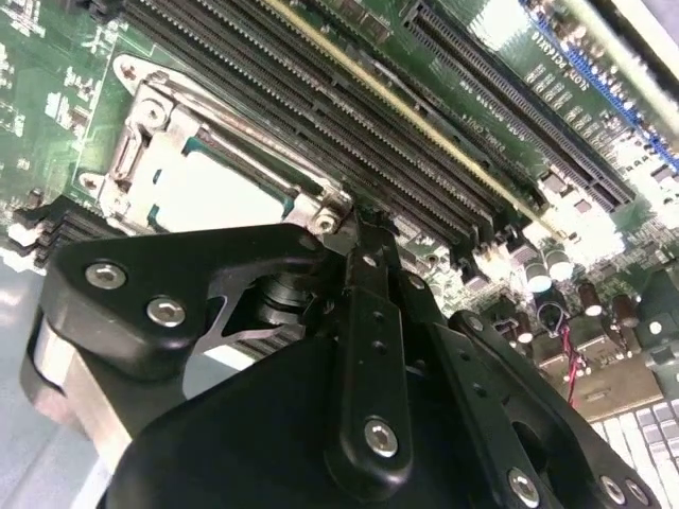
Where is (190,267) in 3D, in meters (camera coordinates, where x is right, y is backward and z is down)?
(-0.029, -0.083, 0.003)

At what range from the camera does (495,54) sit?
4.53 inches

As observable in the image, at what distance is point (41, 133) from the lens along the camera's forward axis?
154 millimetres

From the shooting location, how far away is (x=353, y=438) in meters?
0.06

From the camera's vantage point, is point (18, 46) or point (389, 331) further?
point (18, 46)

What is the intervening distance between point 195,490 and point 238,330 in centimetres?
5.2

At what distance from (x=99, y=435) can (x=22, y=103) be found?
136 millimetres

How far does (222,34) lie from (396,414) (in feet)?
0.36

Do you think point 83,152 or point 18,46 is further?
point 83,152

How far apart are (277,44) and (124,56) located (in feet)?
0.16

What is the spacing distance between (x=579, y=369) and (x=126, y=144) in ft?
0.66

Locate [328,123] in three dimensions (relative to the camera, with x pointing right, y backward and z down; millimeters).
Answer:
(-3, -133, -41)

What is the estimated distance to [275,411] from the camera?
0.07m

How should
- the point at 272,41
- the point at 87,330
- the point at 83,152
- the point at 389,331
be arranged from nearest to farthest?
the point at 87,330
the point at 389,331
the point at 272,41
the point at 83,152

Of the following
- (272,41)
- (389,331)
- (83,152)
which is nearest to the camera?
(389,331)

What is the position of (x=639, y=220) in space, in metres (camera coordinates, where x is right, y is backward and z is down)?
(0.104, -0.144, -0.011)

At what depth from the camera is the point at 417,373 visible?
9.1 centimetres

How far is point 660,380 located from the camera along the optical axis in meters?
0.15

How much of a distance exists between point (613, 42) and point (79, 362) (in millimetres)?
88

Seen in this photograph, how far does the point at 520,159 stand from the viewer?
135mm

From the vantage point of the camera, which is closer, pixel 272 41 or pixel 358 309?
pixel 358 309

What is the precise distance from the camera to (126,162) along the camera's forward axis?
0.15m

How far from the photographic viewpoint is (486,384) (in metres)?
0.08
